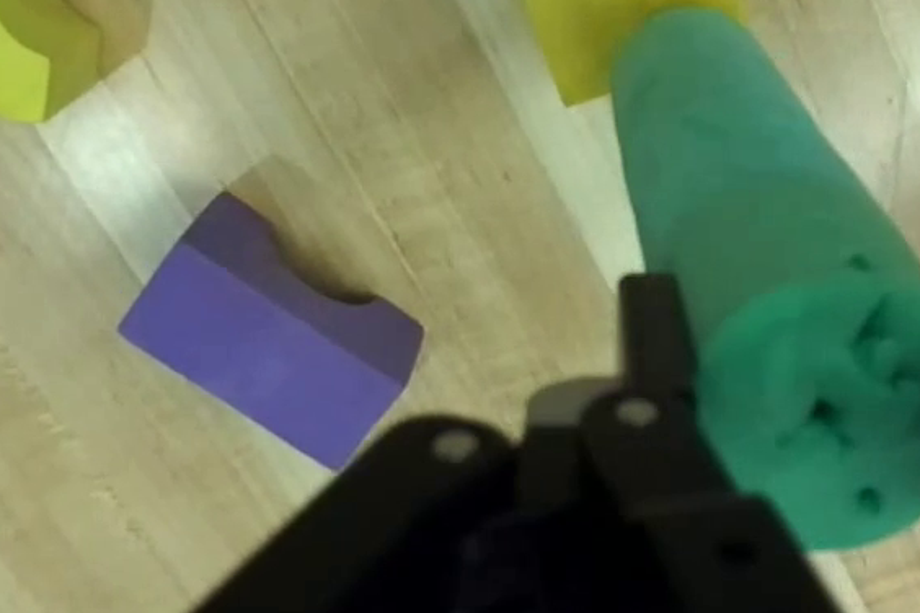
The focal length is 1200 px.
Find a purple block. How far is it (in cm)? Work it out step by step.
Pixel: (305, 356)
Opposite edges: (229, 403), (309, 286)
Size in pixels = √((309 − 229)² + (403 − 286)²) = 142 px
True size ≈ 4.0 cm
Depth = focal length × true size ÷ size in pixels = 1200 × 4.0 ÷ 142 = 33.8 cm
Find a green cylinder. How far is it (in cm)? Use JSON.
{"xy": [842, 364], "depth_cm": 14.2}
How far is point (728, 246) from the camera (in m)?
0.154
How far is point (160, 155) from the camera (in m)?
0.360
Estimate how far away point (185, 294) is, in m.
0.332
